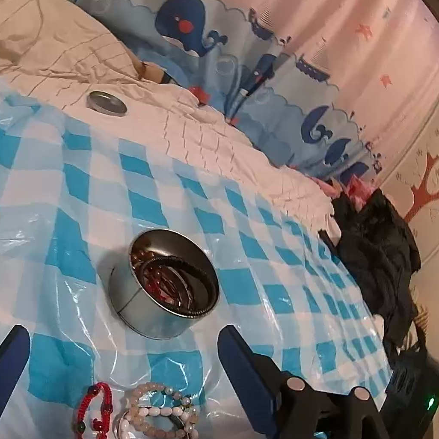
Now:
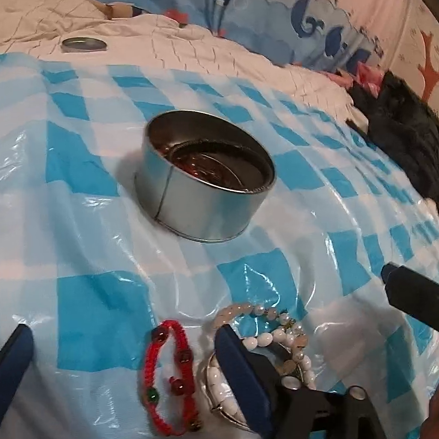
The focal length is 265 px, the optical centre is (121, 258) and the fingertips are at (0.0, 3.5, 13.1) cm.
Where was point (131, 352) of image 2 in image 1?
[72, 396]
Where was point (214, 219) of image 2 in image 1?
[156, 324]
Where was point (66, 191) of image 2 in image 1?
[57, 274]
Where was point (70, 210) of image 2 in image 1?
[56, 287]
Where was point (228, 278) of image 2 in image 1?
[153, 364]
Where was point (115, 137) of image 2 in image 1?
[105, 226]
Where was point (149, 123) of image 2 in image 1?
[134, 238]
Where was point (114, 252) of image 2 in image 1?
[78, 327]
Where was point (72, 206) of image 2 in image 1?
[58, 285]
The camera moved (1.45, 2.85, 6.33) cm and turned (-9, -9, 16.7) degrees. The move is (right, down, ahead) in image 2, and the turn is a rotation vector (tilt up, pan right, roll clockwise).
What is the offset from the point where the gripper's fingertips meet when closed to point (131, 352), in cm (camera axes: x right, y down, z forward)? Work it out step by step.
In image 1: (72, 396)
Lens distortion: too large to triangulate
Depth: about 12.5 cm
Right of the camera: about 0.5 cm
Down from the camera: about 4.7 cm
From the fingertips = (right, down, depth) - fingertips = (0.5, 4.7, 12.5) - (0.0, 3.5, 13.1) = (0.5, 1.2, -0.6) cm
If I closed now, would that point be between the fingertips? yes
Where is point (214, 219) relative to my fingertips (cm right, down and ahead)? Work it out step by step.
In image 1: (156, 324)
Lens distortion: too large to triangulate
Depth: about 15.5 cm
Right of the camera: about 5.7 cm
Down from the camera: about -2.4 cm
From the fingertips = (right, down, depth) - fingertips = (5.7, -2.4, 15.5) - (0.0, 3.5, 13.1) = (5.7, -5.9, 2.4) cm
If I closed now, would that point be between the fingertips? no
